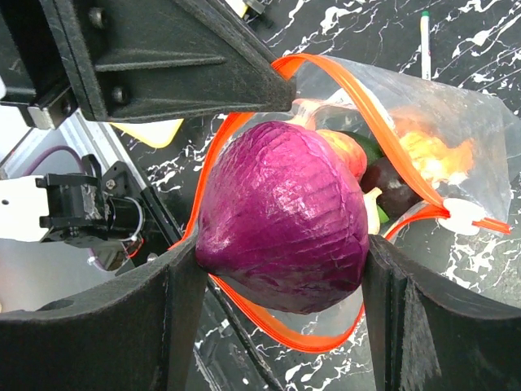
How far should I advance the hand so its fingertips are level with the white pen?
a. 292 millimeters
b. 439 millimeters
a.
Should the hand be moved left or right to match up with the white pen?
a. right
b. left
a.
